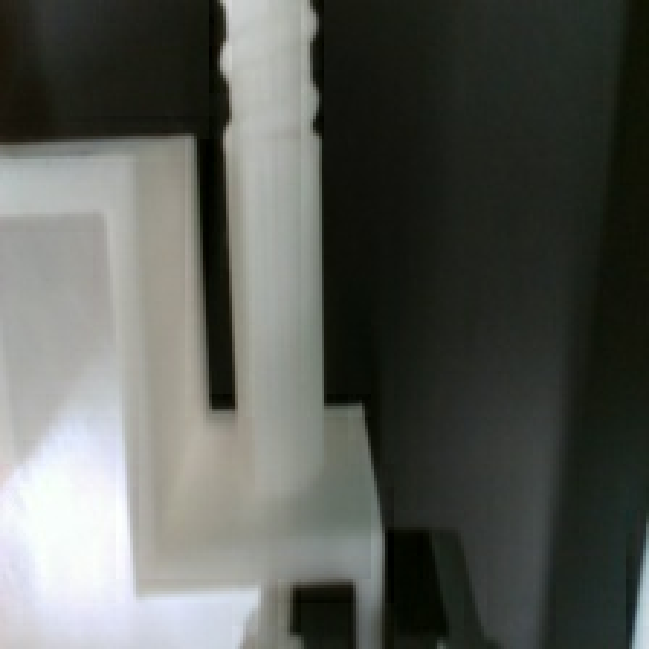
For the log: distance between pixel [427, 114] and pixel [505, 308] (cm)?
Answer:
Approximately 3.0 cm
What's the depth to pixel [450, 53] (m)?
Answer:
Approximately 0.091 m
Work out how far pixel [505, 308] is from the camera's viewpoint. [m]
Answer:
Approximately 0.100 m
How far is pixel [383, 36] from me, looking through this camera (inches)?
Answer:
Approximately 3.6 in
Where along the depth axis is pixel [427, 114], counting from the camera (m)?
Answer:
Approximately 0.093 m
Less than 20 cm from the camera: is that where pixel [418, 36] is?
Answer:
Yes
